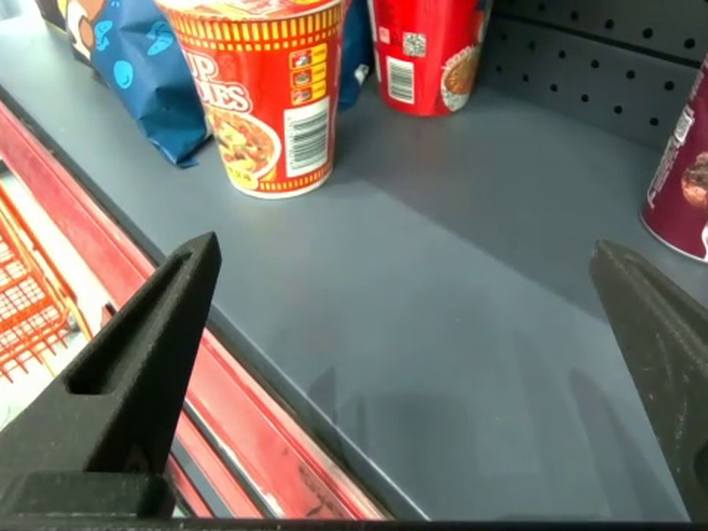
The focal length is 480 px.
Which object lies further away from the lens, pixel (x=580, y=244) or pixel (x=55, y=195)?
Pixel (x=55, y=195).
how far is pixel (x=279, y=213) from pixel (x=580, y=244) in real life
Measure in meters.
Roughly 0.160 m.
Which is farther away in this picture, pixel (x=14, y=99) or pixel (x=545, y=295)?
Pixel (x=14, y=99).
